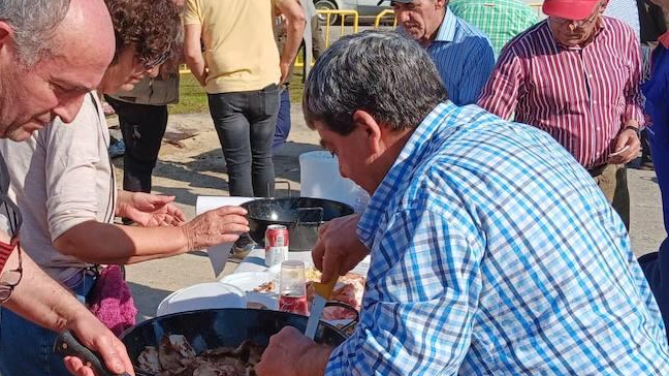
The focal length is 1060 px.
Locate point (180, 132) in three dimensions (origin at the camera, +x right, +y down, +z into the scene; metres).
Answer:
(-1.68, -0.60, 11.43)

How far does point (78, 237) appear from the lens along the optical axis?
115 inches

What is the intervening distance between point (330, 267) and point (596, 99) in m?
2.57

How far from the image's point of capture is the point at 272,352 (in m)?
2.33

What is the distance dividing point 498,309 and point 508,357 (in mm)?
99

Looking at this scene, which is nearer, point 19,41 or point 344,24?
point 19,41

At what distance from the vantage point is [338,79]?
6.89ft

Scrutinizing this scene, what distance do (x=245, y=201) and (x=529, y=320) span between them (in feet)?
8.87

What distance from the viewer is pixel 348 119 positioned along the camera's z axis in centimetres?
213

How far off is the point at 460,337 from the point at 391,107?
46cm

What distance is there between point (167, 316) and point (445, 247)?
124cm

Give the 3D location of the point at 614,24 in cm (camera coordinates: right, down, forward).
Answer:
(132, -77, 530)

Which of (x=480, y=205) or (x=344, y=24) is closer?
(x=480, y=205)

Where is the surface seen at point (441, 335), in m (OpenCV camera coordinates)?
(0.19, 0.26, 1.91)

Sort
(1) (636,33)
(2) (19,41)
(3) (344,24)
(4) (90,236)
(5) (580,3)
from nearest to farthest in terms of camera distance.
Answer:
1. (2) (19,41)
2. (4) (90,236)
3. (5) (580,3)
4. (1) (636,33)
5. (3) (344,24)

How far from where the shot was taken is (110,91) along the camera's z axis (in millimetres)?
3055

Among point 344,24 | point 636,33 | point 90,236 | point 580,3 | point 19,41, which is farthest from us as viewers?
point 344,24

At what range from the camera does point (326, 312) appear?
3230mm

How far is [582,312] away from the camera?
1979 mm

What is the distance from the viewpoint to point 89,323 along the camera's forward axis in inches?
96.4

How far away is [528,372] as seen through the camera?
1988 millimetres

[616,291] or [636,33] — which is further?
[636,33]

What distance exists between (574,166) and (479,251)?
1.15ft
